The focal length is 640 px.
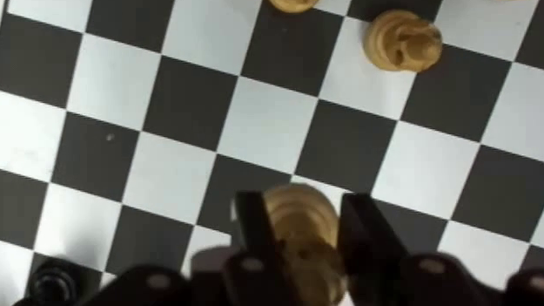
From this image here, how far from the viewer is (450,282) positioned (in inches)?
4.96

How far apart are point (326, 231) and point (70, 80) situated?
0.598 feet

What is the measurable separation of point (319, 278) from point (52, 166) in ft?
0.658

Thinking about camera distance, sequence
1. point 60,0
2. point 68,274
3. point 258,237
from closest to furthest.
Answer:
point 258,237
point 60,0
point 68,274

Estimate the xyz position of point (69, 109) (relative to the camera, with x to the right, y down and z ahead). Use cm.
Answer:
(-10.2, -2.2, 31.2)

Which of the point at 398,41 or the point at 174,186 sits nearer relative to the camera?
the point at 398,41

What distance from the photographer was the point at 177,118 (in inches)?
12.36

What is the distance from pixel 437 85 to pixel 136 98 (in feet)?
0.471

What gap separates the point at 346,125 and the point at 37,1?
162 mm

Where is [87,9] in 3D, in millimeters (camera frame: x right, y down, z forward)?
(-89, -70, 303)

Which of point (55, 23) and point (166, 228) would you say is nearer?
point (55, 23)

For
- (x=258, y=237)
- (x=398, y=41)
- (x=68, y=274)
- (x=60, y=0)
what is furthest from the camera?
(x=68, y=274)

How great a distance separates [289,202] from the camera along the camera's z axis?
7.30 inches

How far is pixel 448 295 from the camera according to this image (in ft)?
0.399

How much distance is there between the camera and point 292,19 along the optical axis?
1.000ft

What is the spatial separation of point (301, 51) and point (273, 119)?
3.5 cm

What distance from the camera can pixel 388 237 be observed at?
0.146 meters

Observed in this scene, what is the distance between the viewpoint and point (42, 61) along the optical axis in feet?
1.007

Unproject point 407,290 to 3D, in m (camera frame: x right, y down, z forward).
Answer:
(0.025, 0.026, 0.124)

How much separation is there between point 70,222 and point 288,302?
0.235m

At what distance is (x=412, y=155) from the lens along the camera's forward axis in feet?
1.044

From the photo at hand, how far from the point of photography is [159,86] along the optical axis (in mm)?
311

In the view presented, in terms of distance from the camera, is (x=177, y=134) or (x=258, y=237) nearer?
(x=258, y=237)
